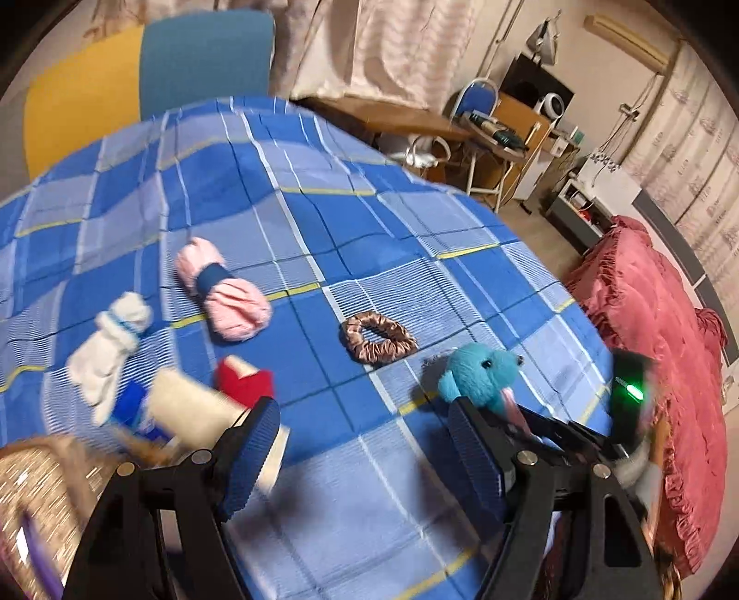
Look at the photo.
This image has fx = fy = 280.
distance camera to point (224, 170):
34 cm.
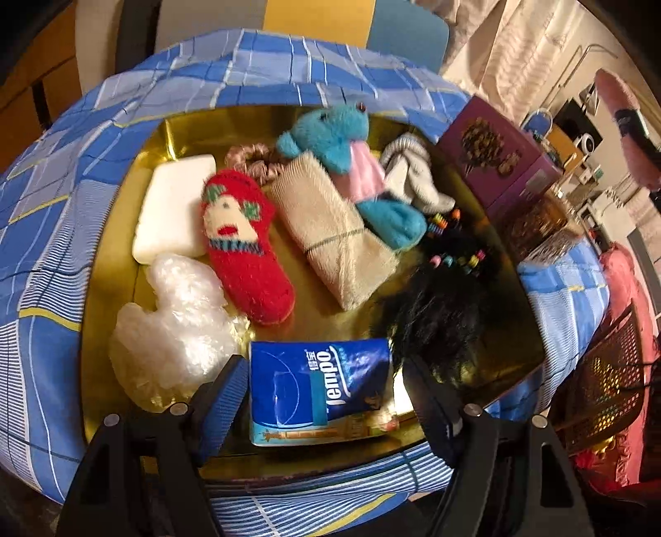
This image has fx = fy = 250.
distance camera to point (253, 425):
10 cm.
